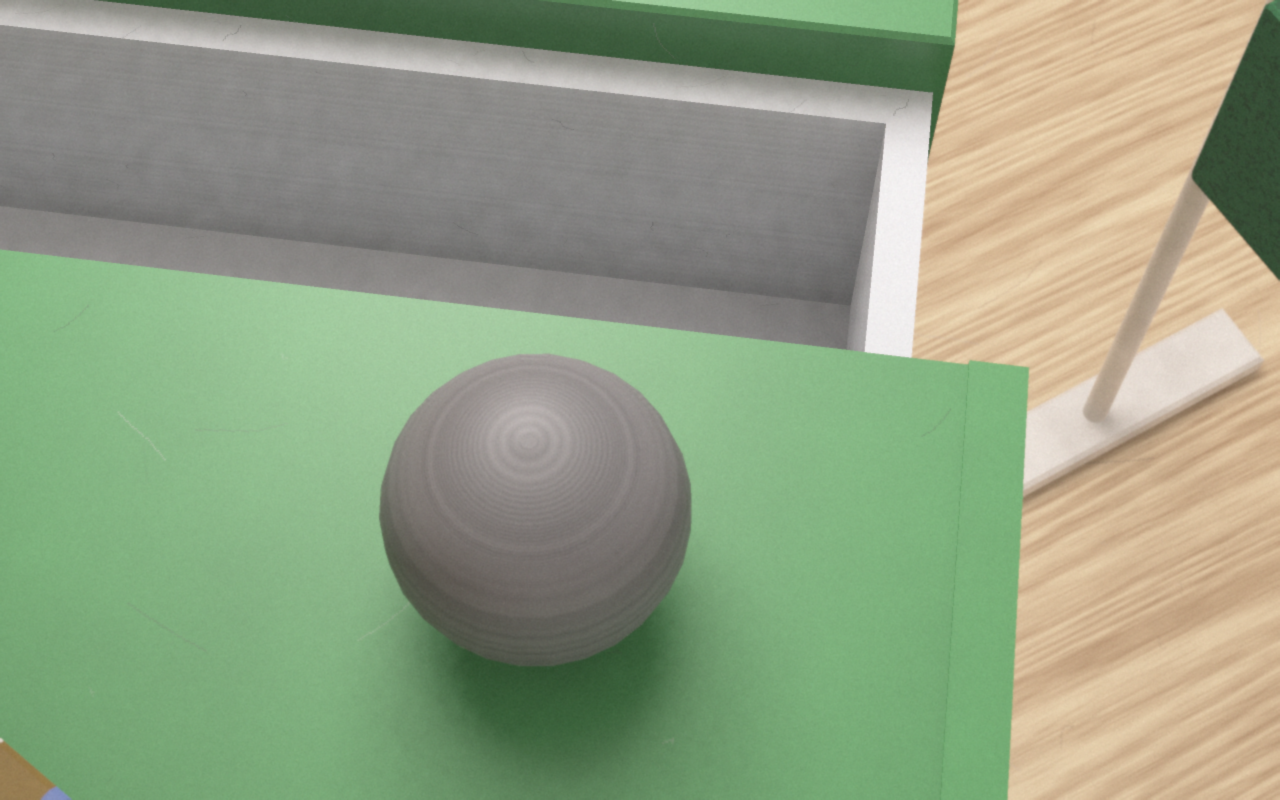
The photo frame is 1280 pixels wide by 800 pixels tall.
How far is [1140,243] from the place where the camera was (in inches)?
34.96

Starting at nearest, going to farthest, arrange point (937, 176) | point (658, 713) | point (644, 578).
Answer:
point (644, 578), point (658, 713), point (937, 176)

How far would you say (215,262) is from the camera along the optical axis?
42.0 centimetres

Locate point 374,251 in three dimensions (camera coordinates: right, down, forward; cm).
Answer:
(-5.7, -3.2, 42.1)

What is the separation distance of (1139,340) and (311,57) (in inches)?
19.03

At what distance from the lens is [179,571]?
11.29 inches

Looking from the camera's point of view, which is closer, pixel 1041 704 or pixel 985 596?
pixel 985 596

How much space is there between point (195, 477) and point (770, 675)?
9.1cm

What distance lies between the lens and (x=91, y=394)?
0.300 meters

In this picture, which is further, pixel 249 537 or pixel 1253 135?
pixel 1253 135

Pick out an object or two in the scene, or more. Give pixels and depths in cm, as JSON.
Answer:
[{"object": "ball", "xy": [535, 509], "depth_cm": 24.7}]

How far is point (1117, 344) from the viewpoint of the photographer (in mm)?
777

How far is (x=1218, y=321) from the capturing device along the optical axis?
2.808 feet

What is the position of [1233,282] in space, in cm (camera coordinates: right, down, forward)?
(26.7, -5.3, 87.9)

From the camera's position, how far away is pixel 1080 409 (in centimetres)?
83.6

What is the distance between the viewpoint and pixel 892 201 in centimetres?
34.8

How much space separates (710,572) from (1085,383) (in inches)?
23.04

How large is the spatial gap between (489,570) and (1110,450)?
63.2cm
